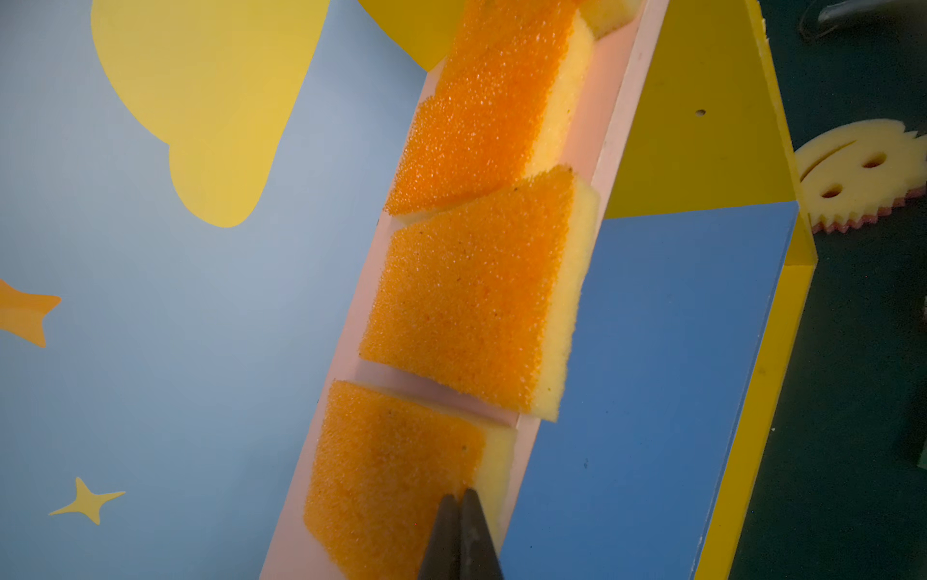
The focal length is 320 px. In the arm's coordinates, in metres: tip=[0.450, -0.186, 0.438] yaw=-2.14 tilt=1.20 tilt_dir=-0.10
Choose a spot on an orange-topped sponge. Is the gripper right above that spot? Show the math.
Orange-topped sponge: pixel (471, 321)
Spot straight below the gripper: (757, 515)
Gap right in the picture: about 0.009 m (measured in the arm's xy plane; from this camera angle, the point appears left of the landing spot)
Gap up in the picture: about 0.056 m
Picture right, in the arm's axes = (cos(yaw), sin(yaw)) = (cos(-2.14), sin(-2.14)) = (-0.539, -0.842)
Picture up, in the arm's axes = (-sin(yaw), cos(yaw)) = (0.842, -0.539)
Move = gap right * picture right + gap up * picture up = 0.009 * (-0.539, -0.842) + 0.056 * (0.842, -0.539) = (0.042, -0.038) m
Target = tip + move = (0.450, -0.186) + (0.042, -0.038) = (0.492, -0.224) m
Length of the move = sqrt(0.042^2 + (-0.038)^2) = 0.057 m
Lined up (within 0.02 m)? 0.057 >= 0.02, so no
